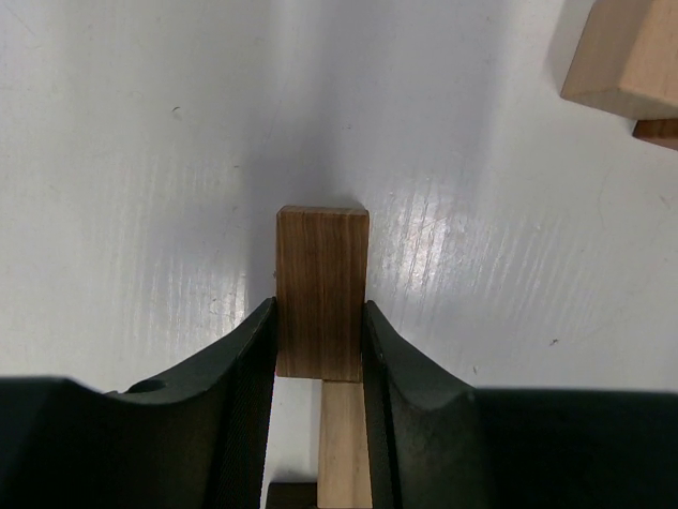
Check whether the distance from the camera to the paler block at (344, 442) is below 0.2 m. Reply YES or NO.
YES.
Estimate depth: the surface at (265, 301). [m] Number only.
0.140
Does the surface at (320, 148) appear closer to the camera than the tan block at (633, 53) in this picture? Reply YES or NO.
NO.
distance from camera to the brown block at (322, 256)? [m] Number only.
0.135
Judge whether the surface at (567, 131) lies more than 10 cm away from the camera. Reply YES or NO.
YES.
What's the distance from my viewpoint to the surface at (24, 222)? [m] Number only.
0.143
